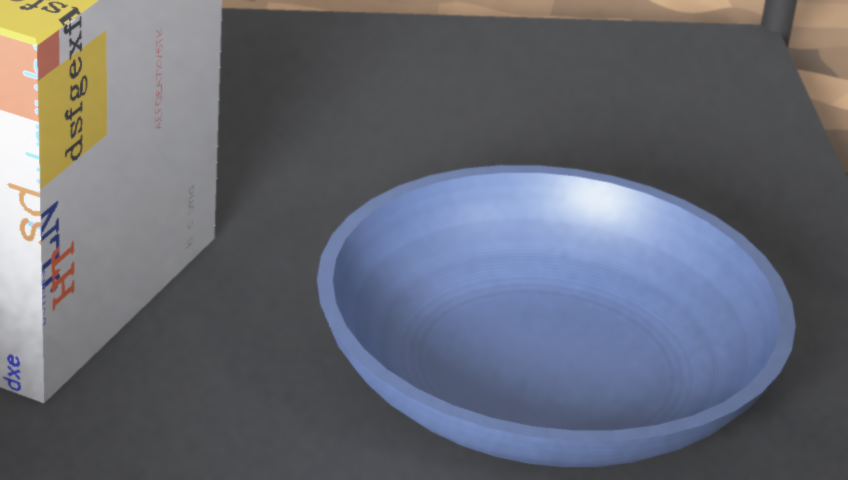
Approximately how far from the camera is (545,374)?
0.43 meters

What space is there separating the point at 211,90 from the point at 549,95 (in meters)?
0.12

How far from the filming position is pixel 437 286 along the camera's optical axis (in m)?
0.45

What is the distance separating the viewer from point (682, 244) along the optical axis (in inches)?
17.69

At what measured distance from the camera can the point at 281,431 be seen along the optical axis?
1.356 feet

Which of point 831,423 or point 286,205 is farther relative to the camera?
point 286,205

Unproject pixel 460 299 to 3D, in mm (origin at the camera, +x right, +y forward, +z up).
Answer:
(7, 446, -12)

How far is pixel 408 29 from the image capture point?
55.2 centimetres

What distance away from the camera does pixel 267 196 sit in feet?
1.58

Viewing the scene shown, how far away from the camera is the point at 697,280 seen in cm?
44.5

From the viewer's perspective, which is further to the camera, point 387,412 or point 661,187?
point 661,187

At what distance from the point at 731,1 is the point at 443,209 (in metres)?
0.18

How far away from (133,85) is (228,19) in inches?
5.61

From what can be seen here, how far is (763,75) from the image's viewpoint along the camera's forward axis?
54.7cm

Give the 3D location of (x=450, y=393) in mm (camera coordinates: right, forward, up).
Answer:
(5, 421, -30)

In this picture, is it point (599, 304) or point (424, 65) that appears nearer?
point (599, 304)

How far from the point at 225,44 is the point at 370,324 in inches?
5.26
